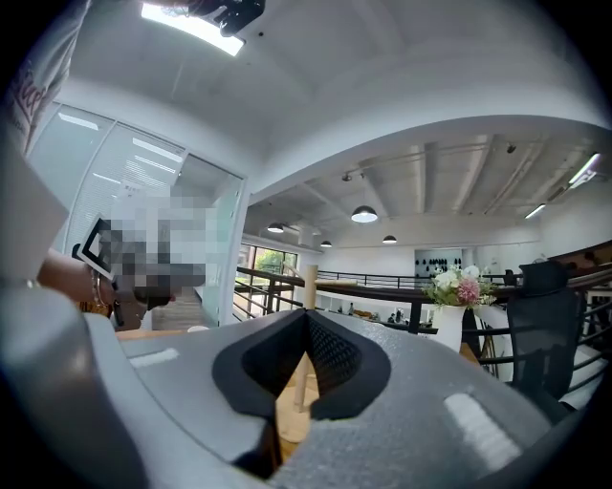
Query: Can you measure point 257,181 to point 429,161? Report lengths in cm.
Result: 390.9 cm
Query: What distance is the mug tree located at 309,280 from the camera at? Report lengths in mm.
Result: 237 mm
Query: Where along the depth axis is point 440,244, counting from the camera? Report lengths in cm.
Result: 451.8 cm
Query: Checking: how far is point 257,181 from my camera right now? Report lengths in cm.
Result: 214.5 cm
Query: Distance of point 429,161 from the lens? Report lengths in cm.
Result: 259.9 cm
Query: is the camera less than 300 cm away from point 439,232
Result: no
